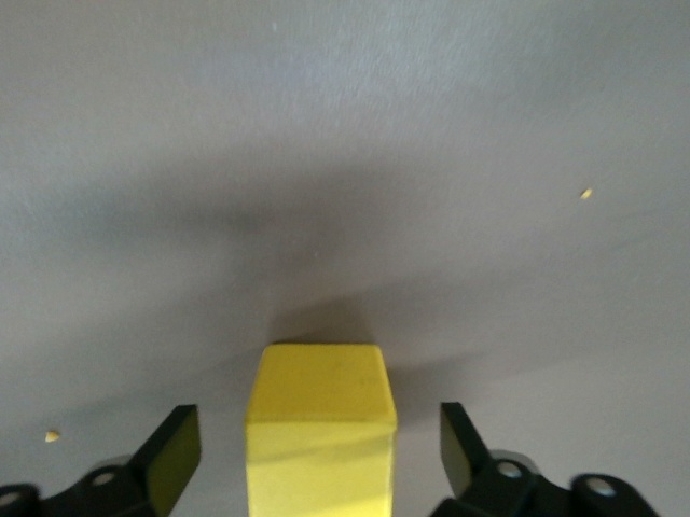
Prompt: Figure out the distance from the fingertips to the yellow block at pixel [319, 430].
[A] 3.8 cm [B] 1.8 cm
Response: A

